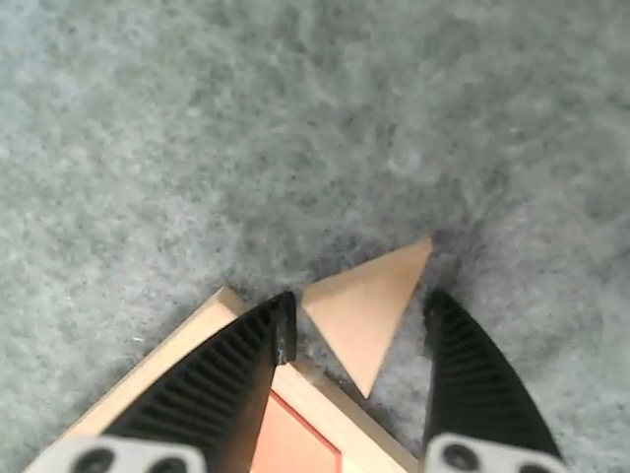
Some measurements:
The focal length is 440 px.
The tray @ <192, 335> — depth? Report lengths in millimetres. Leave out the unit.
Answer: 120
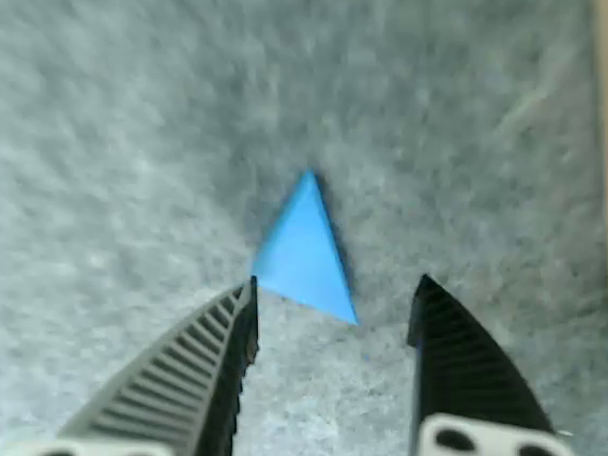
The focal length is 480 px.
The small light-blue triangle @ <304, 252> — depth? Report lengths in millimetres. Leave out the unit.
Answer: 133
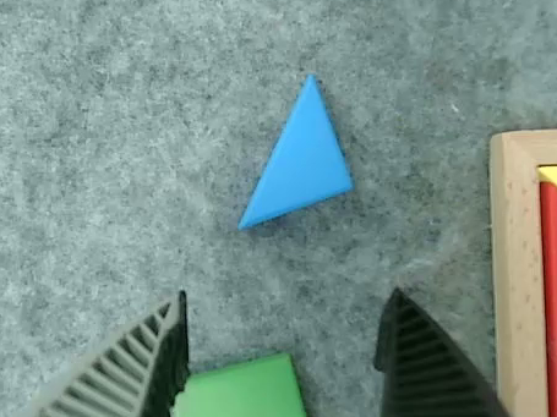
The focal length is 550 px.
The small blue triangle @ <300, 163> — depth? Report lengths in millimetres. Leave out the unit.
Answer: 154
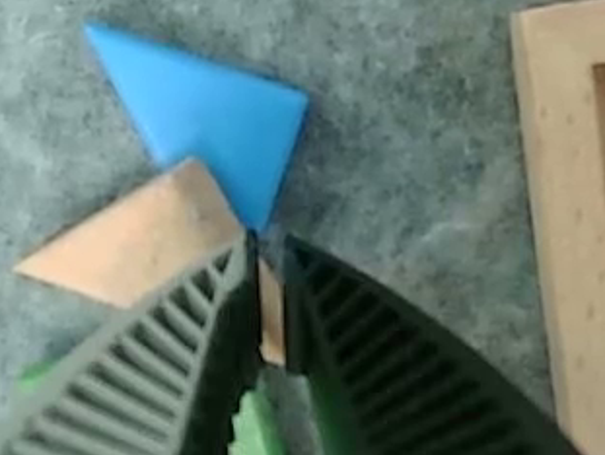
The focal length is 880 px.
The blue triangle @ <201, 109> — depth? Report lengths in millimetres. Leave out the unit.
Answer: 131
